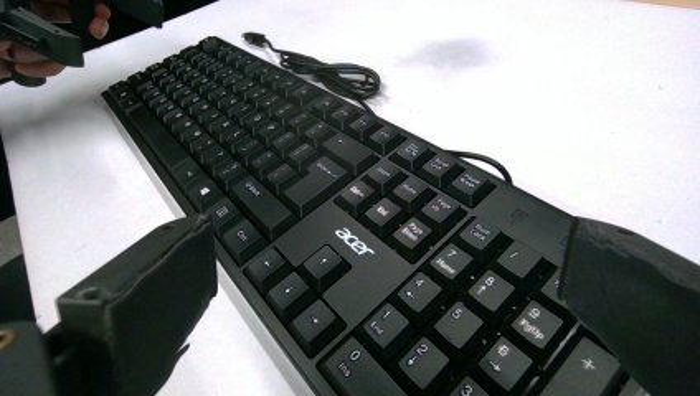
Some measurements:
Tell me which of the spot at (218, 357) and the spot at (61, 284) sits nearer to the lens.
Answer:
spot at (218, 357)
Tell me which of the spot at (104, 61) and the spot at (162, 89) sits nearer to the lens.
Answer:
spot at (162, 89)
Tell me which of the spot at (218, 368) and the spot at (174, 301) sits nearer to the lens.
Answer:
spot at (174, 301)
depth of the spot at (344, 372)
Use millimeters. A rough figure will do.
Answer:
131
Any idea how far the spot at (344, 372) is from the spot at (218, 368)? Use millimeters. A rough figure will do.
Answer:
61
